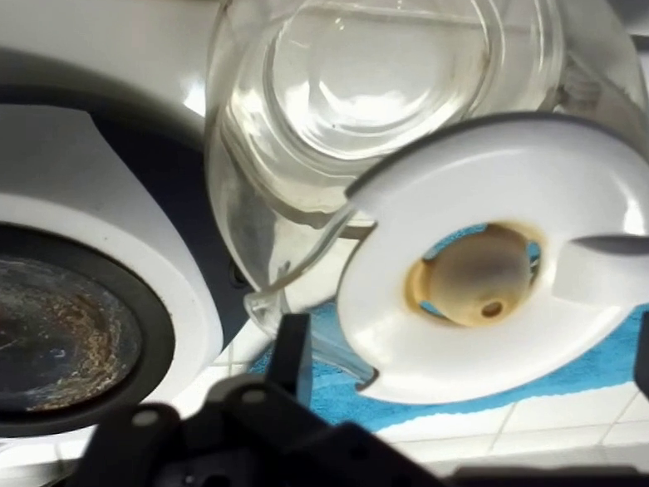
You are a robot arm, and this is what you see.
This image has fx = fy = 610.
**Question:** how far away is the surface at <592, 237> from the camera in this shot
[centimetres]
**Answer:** 15.9 centimeters, roughly.

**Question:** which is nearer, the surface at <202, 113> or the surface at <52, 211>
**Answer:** Looks like the surface at <52, 211>.

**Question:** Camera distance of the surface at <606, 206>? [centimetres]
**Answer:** Around 15.2 centimeters.

